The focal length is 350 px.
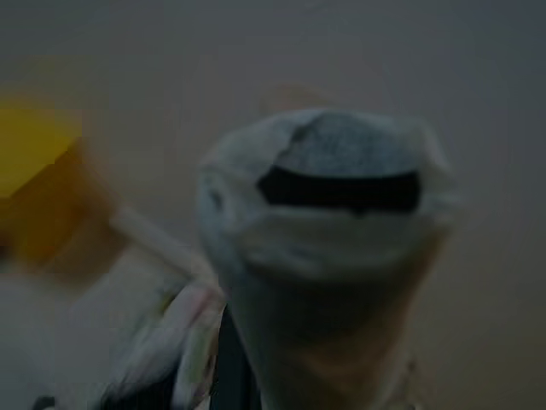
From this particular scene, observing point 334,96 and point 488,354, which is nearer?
point 334,96

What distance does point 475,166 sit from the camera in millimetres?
250

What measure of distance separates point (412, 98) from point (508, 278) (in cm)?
18.1

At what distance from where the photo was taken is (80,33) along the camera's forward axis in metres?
0.324

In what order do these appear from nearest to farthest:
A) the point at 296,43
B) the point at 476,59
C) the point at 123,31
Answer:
the point at 476,59 → the point at 296,43 → the point at 123,31

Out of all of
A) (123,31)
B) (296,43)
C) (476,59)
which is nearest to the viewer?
(476,59)

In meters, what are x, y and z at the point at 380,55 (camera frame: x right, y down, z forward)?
(0.072, -0.100, 0.231)

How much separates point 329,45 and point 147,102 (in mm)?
194

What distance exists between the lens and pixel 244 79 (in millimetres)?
284

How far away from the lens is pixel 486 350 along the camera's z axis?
35.5 cm

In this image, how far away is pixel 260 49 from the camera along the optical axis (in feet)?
0.861

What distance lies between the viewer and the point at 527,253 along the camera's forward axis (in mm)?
273

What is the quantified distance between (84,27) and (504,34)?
33.5 cm

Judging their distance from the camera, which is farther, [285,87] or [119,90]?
[119,90]

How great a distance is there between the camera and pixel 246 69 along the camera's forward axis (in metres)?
0.278

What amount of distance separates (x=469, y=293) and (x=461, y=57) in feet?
0.702

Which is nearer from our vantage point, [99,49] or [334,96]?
[334,96]

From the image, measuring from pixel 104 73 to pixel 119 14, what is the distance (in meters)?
0.068

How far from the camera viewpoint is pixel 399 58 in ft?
0.744

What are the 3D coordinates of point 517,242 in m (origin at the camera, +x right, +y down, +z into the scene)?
(0.193, 0.029, 0.271)

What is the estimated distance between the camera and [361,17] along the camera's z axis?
0.221 meters

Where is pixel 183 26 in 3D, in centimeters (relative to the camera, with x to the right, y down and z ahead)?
(-7.2, -14.4, 27.8)
